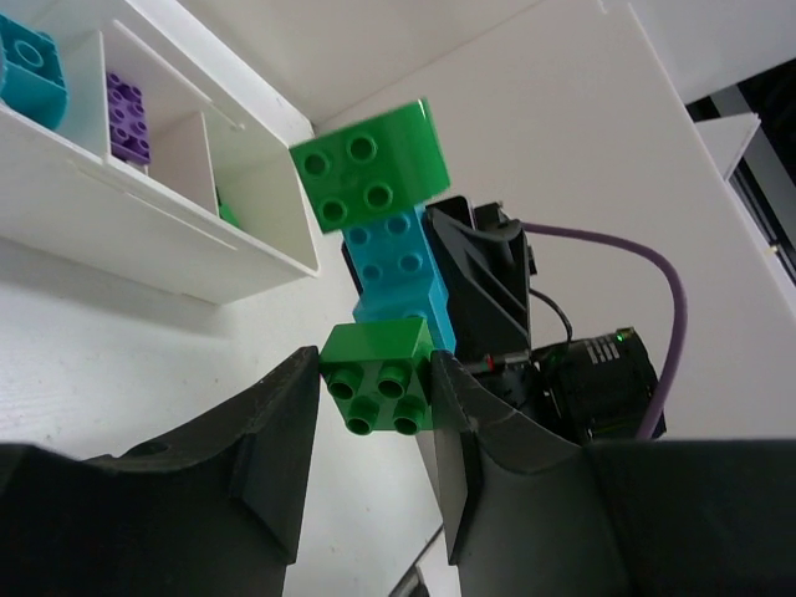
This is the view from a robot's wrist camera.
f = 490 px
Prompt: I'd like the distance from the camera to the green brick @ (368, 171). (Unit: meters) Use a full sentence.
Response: From the viewpoint of this photo, the green brick @ (368, 171) is 0.160 m away.

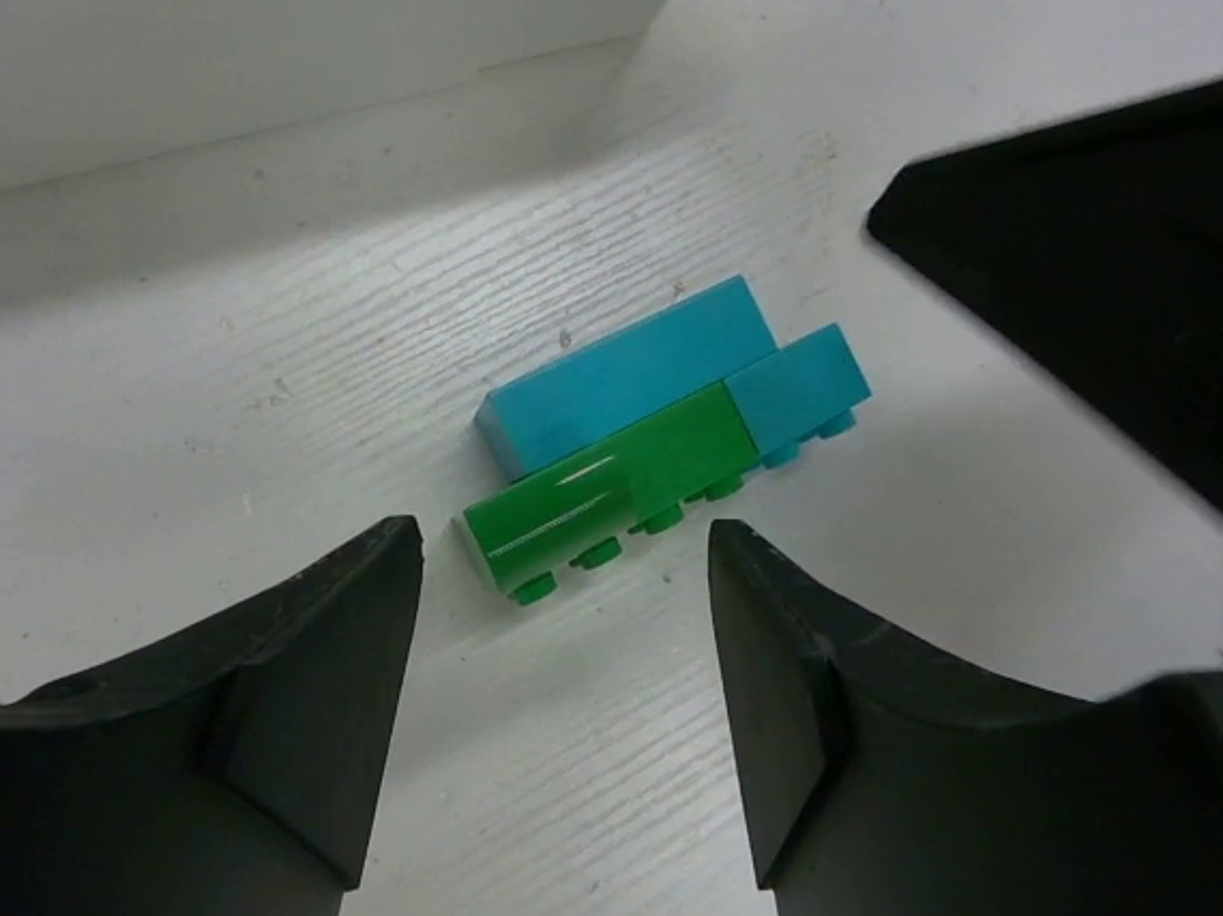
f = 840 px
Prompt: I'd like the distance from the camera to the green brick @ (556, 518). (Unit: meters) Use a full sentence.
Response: From the viewpoint of this photo, the green brick @ (556, 518) is 0.168 m away.

